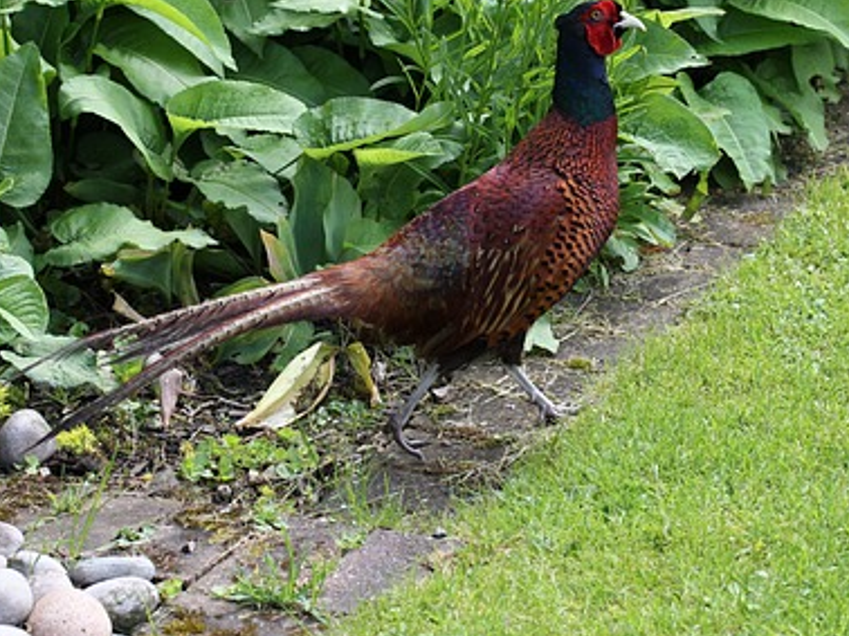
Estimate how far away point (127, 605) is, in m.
3.80
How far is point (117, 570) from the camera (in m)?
3.91
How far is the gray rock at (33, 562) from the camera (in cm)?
389.8
